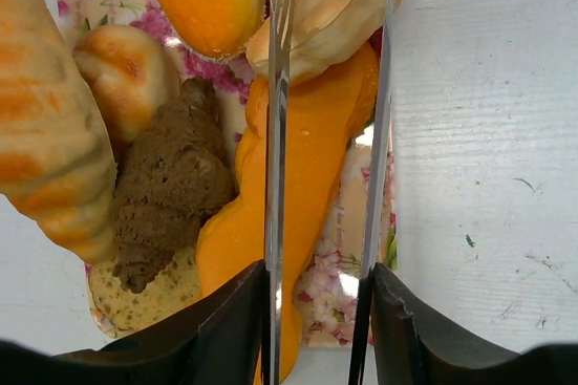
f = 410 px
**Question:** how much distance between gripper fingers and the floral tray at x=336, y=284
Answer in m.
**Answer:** 0.11

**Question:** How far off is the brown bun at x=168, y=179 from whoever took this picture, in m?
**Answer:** 0.21

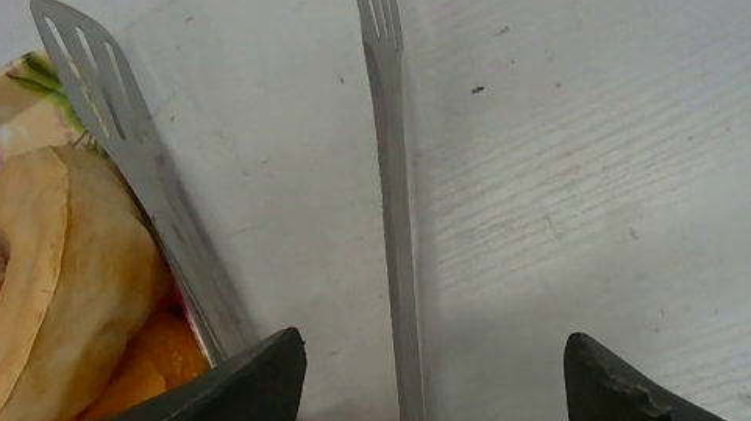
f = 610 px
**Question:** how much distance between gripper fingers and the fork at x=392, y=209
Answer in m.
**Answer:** 0.09

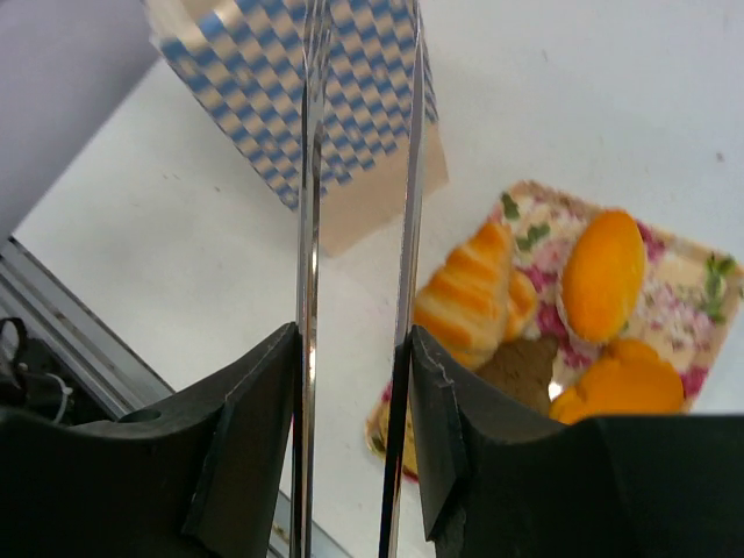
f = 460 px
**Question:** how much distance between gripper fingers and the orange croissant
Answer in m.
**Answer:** 0.20

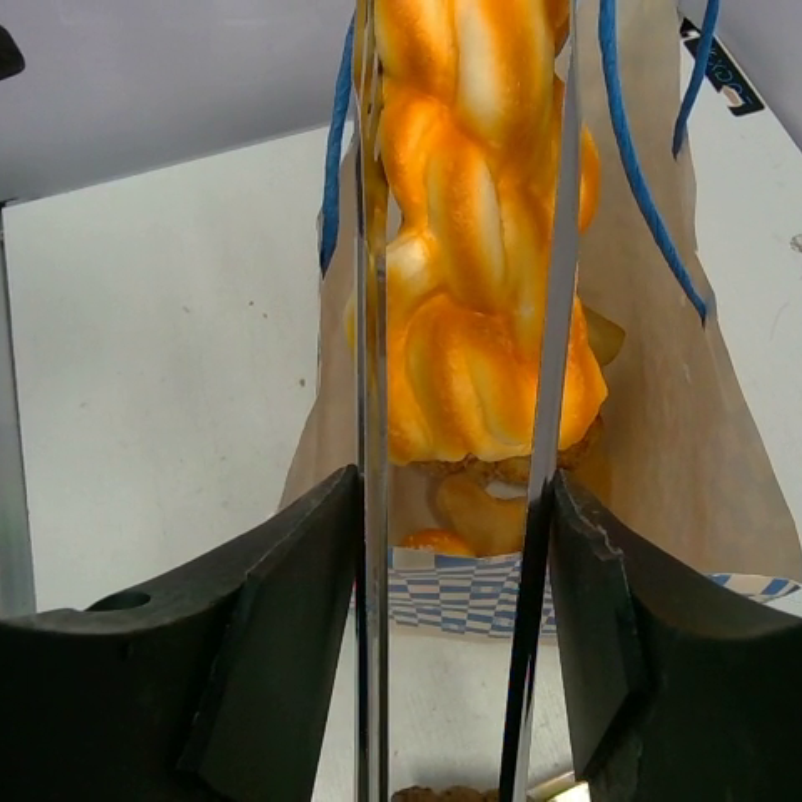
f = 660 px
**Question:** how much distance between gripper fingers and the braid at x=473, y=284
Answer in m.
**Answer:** 0.05

